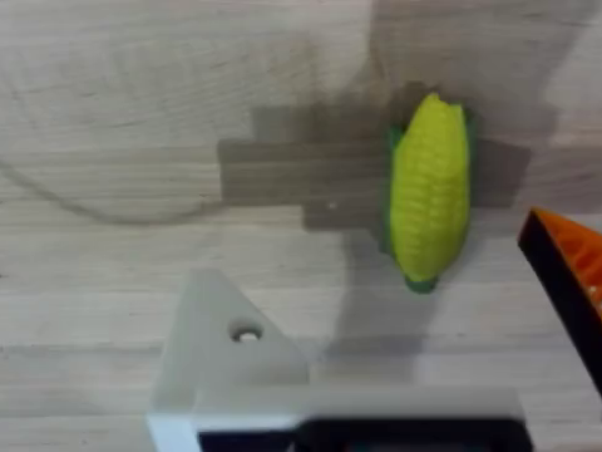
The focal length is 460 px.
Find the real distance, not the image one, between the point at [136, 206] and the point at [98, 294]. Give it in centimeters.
6.4 cm.

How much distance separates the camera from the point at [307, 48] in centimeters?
18.2 cm.

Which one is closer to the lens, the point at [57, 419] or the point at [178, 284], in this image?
The point at [178, 284].

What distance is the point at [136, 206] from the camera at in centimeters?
22.1 cm.

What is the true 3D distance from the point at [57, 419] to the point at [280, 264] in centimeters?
20.9 cm.

